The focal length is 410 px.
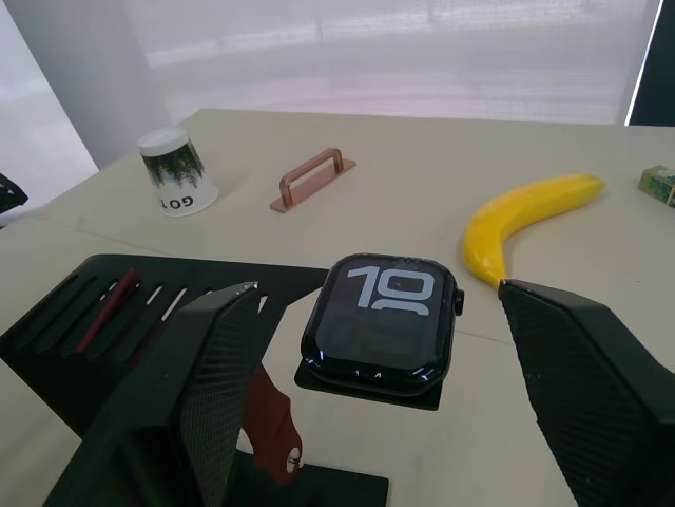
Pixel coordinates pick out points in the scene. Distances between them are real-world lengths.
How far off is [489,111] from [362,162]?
0.294 meters

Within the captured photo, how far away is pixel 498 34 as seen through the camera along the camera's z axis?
2.072 ft

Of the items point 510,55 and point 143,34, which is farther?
point 143,34

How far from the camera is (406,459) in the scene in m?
0.239

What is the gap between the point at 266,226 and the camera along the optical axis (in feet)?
1.551

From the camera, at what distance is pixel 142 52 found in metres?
0.929

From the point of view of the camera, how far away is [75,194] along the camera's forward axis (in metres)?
0.615

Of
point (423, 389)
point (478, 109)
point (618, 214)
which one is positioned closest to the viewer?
point (423, 389)

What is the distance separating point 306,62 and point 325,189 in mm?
391

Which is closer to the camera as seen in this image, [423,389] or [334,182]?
[423,389]

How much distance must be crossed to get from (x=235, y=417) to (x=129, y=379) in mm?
25

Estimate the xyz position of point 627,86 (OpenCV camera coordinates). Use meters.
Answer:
(0.425, -0.242, 0.612)

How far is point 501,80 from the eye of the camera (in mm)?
669

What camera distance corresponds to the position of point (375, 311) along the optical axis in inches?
4.04

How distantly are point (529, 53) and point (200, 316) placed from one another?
710 mm

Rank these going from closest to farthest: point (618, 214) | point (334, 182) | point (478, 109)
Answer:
point (618, 214) < point (334, 182) < point (478, 109)

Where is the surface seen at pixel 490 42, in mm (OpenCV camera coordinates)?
(236, -320, 642)

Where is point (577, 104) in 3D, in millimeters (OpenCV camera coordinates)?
(373, -228, 648)

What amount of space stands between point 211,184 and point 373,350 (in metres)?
0.492

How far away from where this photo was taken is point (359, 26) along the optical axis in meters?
0.710

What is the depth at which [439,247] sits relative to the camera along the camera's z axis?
0.391 metres

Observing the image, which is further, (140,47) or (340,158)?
(140,47)
